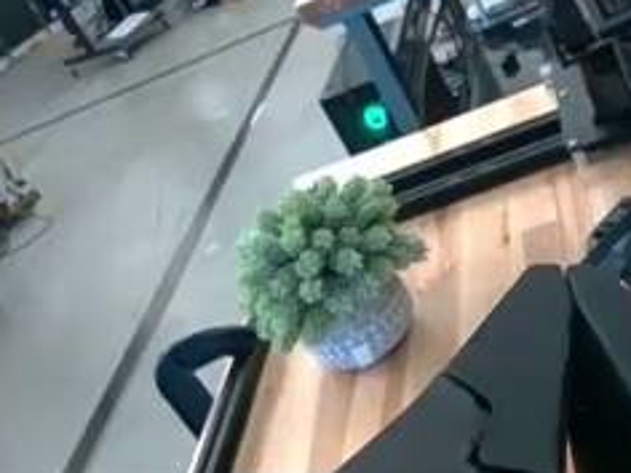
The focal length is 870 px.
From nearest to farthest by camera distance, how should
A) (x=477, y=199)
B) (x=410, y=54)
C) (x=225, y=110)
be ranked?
(x=477, y=199)
(x=410, y=54)
(x=225, y=110)

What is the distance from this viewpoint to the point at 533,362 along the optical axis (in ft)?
0.249

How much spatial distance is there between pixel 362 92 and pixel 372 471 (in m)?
2.020

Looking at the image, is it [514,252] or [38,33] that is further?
[38,33]

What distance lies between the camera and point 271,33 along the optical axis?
171.38 inches

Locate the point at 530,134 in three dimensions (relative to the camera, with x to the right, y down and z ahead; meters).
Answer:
(0.207, -0.097, 0.812)

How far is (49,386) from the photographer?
2611mm

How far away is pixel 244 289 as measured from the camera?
672 millimetres

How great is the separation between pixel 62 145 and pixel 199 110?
0.889 meters

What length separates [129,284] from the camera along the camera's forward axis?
9.414ft

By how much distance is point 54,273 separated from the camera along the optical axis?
10.602 ft

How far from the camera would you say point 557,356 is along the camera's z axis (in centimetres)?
7.7

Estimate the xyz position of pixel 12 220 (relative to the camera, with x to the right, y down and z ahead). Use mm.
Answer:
(-1190, -78, 3821)

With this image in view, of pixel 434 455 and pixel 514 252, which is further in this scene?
pixel 514 252

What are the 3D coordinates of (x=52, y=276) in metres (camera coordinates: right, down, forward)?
(-0.877, 0.127, 3.246)

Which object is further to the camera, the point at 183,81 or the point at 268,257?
the point at 183,81

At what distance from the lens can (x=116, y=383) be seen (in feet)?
7.993

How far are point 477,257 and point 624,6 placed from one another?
15.01 inches

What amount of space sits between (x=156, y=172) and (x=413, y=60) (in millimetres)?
1847

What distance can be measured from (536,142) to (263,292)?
315 mm

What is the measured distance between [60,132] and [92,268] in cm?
177.0

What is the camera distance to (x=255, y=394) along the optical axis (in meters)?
0.736

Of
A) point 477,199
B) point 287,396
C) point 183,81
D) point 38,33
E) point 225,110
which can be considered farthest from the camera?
point 38,33
